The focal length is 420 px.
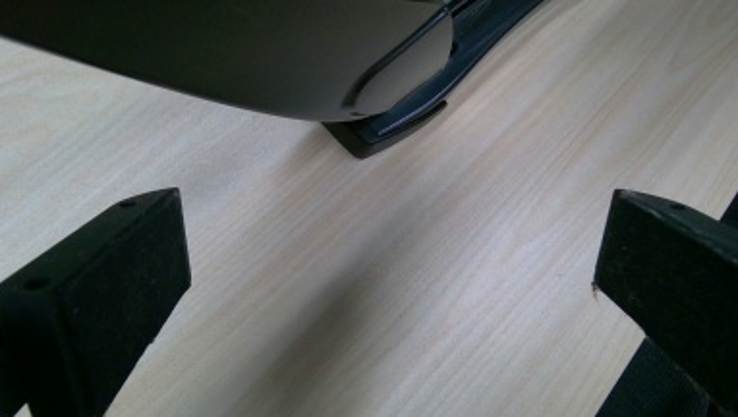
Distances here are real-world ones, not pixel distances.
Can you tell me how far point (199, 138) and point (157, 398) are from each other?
9.9cm

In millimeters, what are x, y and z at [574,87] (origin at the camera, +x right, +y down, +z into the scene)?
(106, -62, 215)

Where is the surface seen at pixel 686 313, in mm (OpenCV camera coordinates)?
(56, 19, 75)

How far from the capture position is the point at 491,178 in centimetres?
19.1

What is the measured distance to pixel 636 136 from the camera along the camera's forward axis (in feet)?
0.703

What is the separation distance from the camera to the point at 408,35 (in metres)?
0.099

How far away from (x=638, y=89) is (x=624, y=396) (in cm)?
15.4

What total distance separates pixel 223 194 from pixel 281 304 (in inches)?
1.95

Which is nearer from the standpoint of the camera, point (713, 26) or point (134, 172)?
point (134, 172)

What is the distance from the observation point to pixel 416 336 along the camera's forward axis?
0.543 feet

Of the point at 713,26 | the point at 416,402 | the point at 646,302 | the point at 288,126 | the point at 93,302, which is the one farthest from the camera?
the point at 713,26

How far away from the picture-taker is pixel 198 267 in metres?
0.158

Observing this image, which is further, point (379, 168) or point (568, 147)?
point (568, 147)

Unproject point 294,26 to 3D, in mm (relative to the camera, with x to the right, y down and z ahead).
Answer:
(-12, -29, 65)

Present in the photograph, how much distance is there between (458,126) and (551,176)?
0.050m

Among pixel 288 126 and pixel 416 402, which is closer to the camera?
pixel 416 402

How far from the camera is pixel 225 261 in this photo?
0.525 feet

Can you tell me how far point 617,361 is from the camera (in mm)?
178

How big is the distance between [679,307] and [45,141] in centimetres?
20.5

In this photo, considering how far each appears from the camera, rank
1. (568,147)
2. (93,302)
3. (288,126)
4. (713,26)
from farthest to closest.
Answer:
(713,26), (568,147), (288,126), (93,302)

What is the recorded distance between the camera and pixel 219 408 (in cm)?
14.6

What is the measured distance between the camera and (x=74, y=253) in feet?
0.211
